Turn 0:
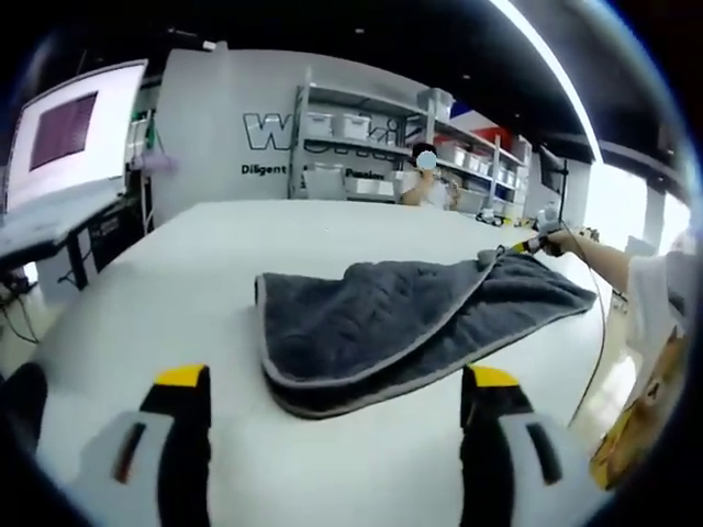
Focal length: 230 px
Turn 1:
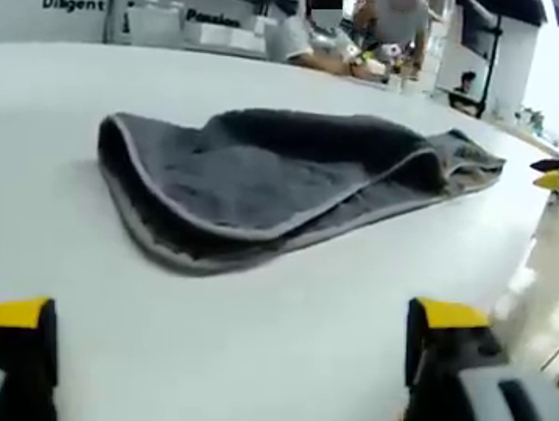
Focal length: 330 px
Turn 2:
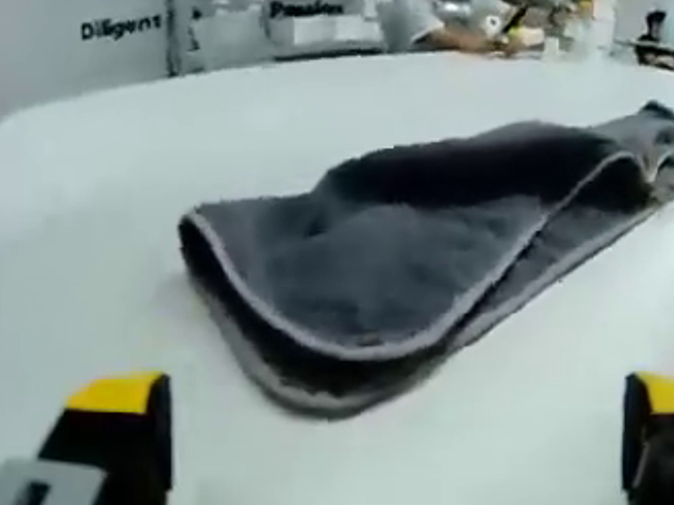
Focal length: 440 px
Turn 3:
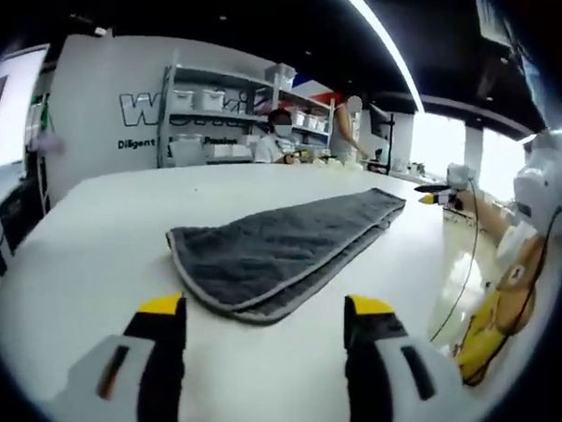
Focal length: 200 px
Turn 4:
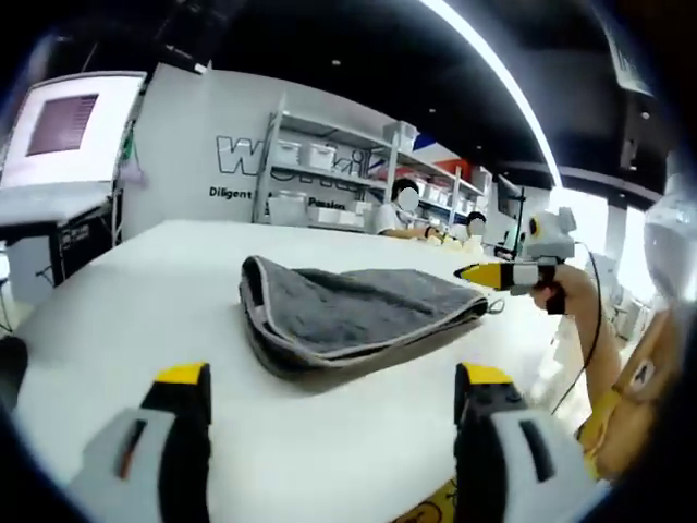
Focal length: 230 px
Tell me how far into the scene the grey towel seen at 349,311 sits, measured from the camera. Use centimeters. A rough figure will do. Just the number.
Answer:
24
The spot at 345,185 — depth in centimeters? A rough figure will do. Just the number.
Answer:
314
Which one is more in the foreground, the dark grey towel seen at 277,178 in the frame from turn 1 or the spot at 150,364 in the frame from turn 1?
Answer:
spot at 150,364 in the frame from turn 1
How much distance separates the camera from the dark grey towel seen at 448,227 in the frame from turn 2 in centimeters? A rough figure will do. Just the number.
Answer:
26
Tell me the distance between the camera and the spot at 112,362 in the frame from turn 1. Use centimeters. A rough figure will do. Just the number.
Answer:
11
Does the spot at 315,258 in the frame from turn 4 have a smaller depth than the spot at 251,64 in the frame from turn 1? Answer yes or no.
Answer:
yes
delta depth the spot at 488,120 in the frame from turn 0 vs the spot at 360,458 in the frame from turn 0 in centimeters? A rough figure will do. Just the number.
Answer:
325
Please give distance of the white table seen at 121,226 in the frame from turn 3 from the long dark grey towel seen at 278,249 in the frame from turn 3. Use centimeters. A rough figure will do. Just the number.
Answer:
30
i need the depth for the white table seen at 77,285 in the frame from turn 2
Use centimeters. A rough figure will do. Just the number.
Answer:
25
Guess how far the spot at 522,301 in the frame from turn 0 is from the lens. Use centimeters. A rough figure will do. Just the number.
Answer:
28
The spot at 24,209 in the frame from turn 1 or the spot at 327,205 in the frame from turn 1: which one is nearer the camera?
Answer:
spot at 24,209 in the frame from turn 1
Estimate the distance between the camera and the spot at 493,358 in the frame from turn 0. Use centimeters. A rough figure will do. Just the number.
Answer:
18
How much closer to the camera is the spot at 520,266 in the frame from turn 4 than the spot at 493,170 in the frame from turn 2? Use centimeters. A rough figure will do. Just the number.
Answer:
8
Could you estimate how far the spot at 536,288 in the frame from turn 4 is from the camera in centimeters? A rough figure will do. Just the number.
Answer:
21
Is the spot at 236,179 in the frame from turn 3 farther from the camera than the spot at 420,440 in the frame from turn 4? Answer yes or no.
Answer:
yes
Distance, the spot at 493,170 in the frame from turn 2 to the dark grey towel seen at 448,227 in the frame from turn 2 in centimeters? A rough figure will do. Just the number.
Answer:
7
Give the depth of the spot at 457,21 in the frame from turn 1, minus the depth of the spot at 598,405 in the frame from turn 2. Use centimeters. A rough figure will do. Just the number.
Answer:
436
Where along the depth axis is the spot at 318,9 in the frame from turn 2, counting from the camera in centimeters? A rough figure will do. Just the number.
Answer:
270
